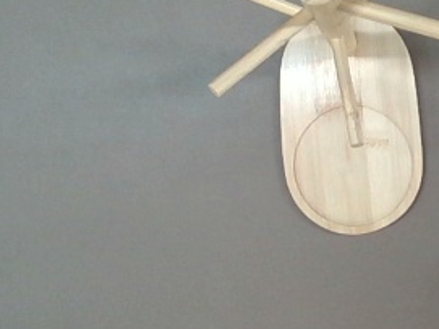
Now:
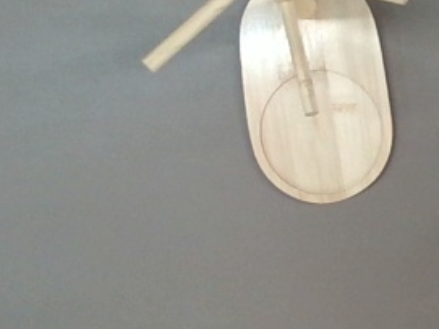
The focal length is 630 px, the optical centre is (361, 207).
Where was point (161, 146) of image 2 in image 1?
[195, 170]
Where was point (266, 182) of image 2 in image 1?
[296, 211]
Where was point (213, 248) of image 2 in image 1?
[238, 273]
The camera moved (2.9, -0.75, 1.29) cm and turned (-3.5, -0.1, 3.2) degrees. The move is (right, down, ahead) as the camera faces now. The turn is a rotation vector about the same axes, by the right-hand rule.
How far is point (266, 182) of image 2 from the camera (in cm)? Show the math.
Match in image 1: (296, 211)
Lens distortion: small
With the camera's turn undone = (296, 211) rotated by (3.5, 0.1, -3.2) degrees = (296, 176)
Shift in x = 296 − 266 = 30 px
Pixels from centre = 296 − 361 = -65 px
Depth = (focal length × move right − pixels from centre × move ahead) ÷ shift = (630 × 2.9 − (-65) × 1.29) ÷ 30 = (1827 − (-83.85)) ÷ 30 = 1910.85 ÷ 30 = 63.7 cm
